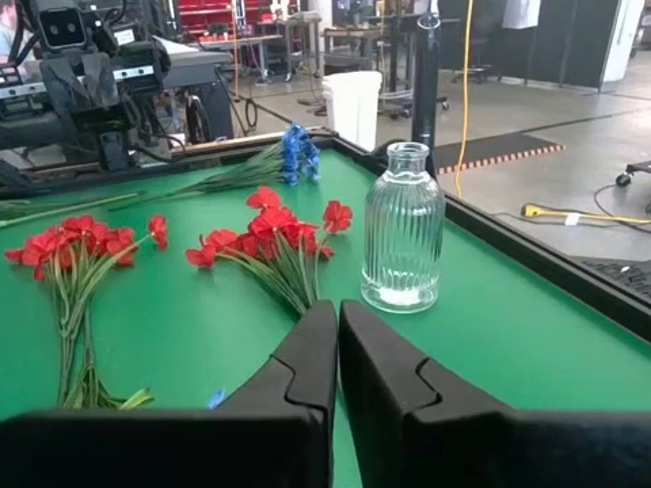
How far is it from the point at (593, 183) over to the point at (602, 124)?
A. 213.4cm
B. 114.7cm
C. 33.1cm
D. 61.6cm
B.
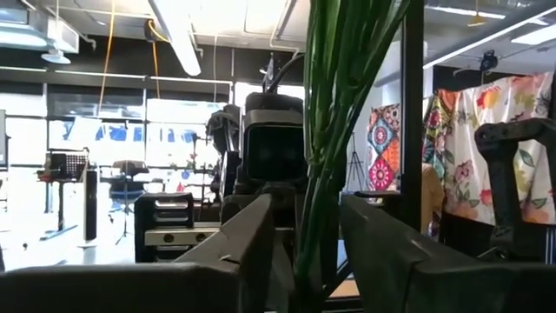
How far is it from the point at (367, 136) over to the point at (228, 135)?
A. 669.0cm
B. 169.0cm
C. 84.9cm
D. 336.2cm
D.
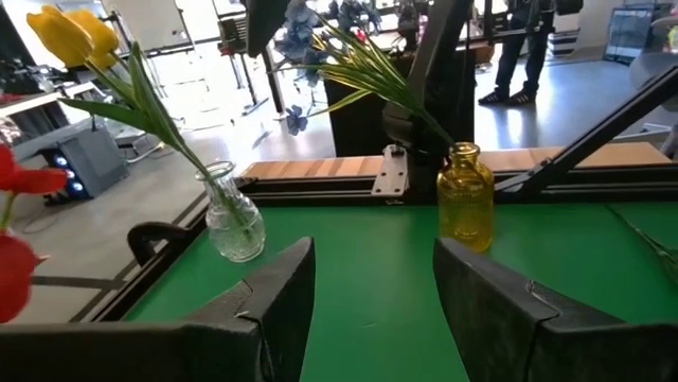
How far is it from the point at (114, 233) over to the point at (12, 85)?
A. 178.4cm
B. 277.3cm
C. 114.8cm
A.
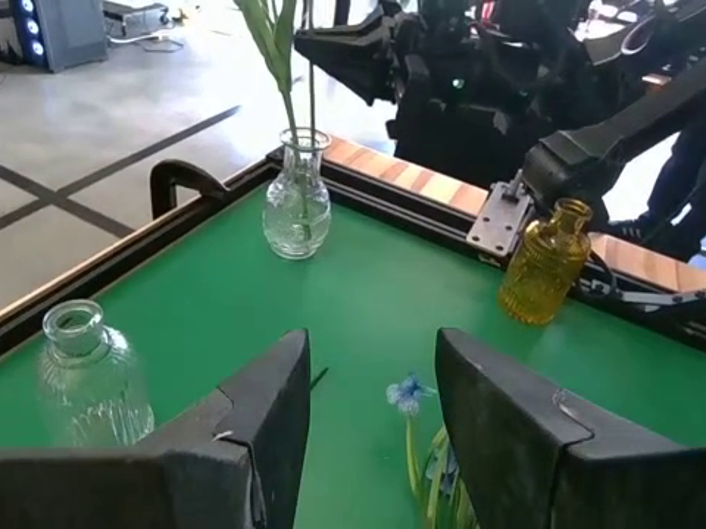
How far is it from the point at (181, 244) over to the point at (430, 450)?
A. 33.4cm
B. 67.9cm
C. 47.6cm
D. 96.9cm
A.
